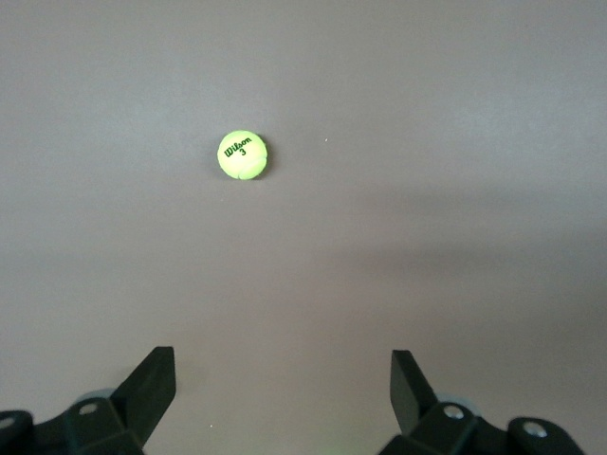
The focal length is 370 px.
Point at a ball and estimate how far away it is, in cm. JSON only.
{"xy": [243, 152], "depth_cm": 49.6}
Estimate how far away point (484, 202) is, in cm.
56.5
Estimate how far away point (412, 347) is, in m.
0.61
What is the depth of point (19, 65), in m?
0.54
